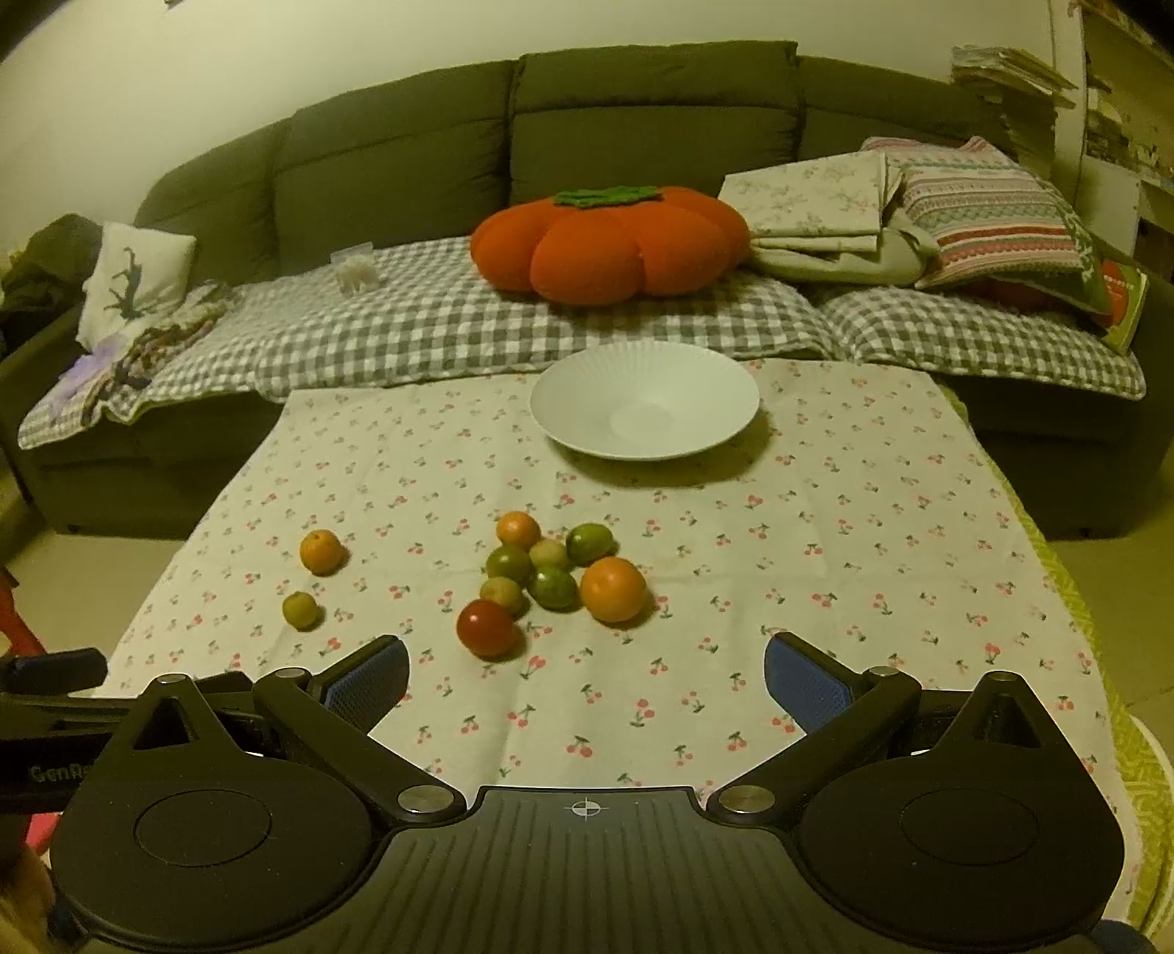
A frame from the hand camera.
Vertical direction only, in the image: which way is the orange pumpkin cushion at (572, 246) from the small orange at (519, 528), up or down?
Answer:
up
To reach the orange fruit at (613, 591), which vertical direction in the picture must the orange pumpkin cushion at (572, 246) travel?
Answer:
down
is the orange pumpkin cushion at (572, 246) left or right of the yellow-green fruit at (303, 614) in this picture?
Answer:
right
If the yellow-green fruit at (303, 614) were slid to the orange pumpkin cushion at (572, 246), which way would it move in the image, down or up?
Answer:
up
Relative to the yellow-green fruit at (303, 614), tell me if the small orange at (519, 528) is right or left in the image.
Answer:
right
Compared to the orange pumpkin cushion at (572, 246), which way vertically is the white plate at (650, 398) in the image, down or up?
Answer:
down
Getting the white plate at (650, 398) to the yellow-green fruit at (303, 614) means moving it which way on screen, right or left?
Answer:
left
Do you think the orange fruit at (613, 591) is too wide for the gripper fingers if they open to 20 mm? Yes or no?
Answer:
yes
